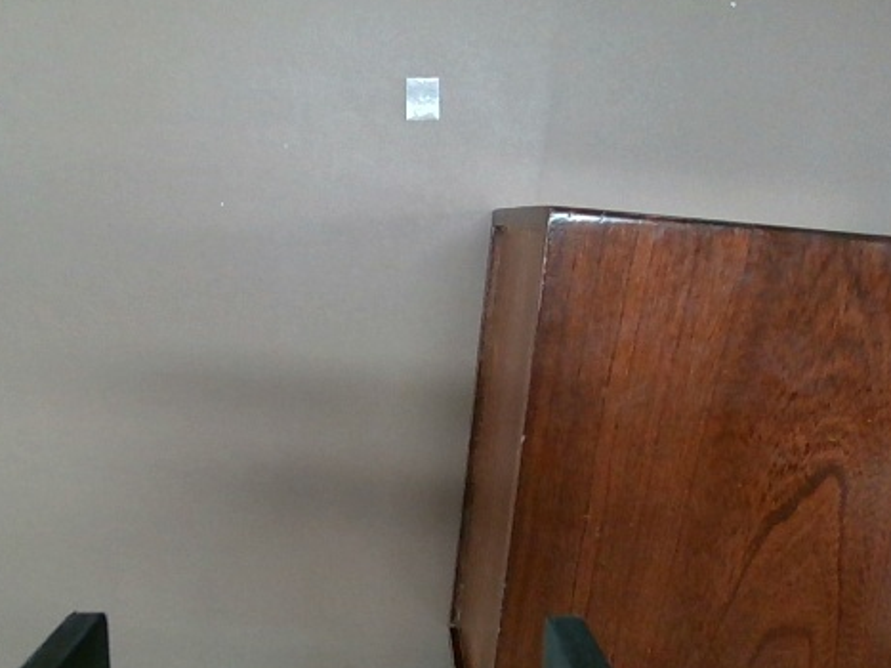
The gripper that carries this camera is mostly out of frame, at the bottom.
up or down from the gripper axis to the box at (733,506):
Down.
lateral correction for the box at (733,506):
Right: 18.9 centimeters.
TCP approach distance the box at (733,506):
20.3 centimeters.
